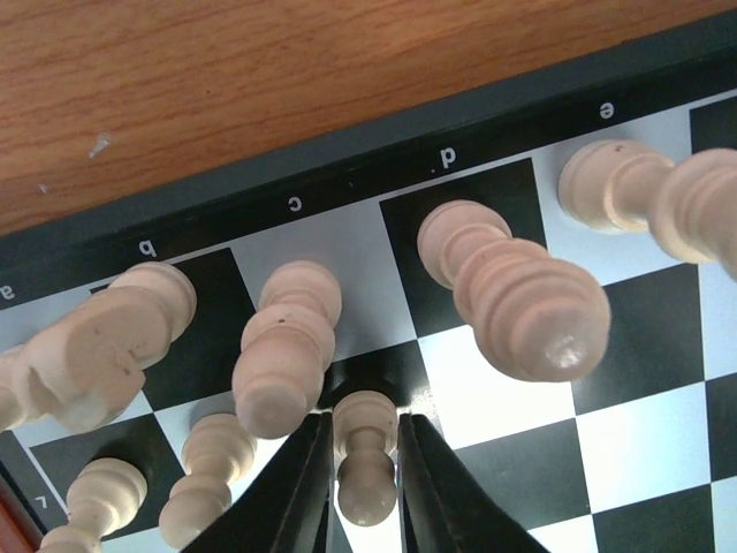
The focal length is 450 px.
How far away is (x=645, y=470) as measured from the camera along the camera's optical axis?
0.372 feet

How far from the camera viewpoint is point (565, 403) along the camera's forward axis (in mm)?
106

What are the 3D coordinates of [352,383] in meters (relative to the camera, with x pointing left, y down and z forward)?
(0.003, 0.024, 0.103)

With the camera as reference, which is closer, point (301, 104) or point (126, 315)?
point (126, 315)

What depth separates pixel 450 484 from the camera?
6.2cm

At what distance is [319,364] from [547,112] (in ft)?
0.21

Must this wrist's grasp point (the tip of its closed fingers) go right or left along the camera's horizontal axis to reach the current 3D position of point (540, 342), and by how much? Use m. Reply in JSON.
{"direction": "right", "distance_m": 0.018}

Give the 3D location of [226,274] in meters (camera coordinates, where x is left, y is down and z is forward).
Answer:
(0.029, -0.001, 0.094)

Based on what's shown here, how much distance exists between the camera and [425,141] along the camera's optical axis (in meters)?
0.09

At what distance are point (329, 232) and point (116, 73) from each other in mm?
58

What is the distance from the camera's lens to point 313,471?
0.230ft

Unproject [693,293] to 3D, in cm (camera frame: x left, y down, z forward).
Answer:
(-7.3, 0.3, 9.9)

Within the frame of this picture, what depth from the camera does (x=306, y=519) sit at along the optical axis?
6.6 cm

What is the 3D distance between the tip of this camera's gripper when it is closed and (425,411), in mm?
17

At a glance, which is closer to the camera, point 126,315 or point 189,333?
point 126,315

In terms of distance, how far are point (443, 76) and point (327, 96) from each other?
2.6 cm

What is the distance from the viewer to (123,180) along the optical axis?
103 mm

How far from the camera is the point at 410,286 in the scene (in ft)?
0.31

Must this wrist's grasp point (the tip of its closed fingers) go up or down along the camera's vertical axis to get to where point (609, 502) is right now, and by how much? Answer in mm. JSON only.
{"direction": "down", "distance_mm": 24}

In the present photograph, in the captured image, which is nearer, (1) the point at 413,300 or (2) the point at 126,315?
(2) the point at 126,315

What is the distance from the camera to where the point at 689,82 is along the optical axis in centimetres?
8.5

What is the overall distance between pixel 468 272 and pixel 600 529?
0.331ft

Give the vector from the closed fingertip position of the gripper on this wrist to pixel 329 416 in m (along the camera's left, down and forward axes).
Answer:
(0.008, -0.006, -0.004)
